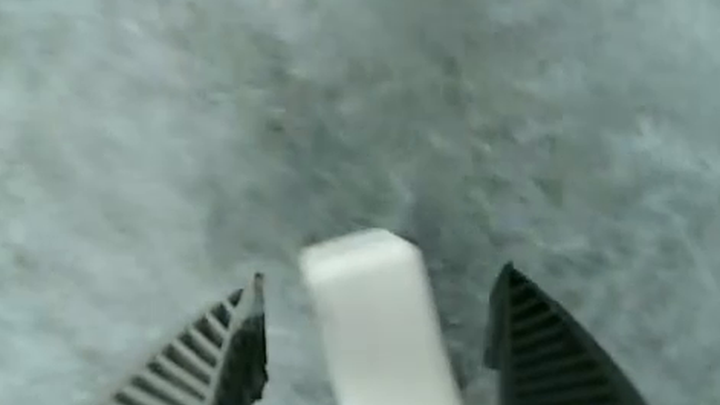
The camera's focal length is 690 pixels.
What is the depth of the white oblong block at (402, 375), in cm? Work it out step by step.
Actual span ≈ 2.3 cm
Edge pixels: (334, 395), (450, 362)
Span in pixels = √((450 − 334)² + (395 − 362)²) = 121 px
Depth = focal length × actual span ÷ span in pixels = 690 × 2.3 ÷ 121 = 13.1 cm
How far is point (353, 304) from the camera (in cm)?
12.8
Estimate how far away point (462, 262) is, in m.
0.154
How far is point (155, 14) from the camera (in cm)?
16.0
